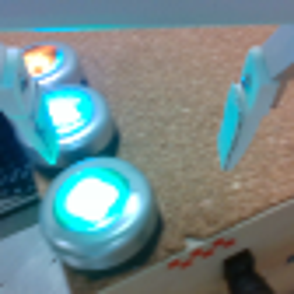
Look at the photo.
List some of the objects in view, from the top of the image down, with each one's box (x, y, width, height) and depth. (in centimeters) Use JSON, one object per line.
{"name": "silver round push light", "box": [24, 42, 64, 46], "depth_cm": 30.2}
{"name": "silver round push light", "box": [32, 84, 84, 84], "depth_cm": 25.3}
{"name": "silver round push light", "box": [42, 158, 116, 112], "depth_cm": 20.6}
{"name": "black plastic part", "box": [224, 248, 49, 46], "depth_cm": 26.9}

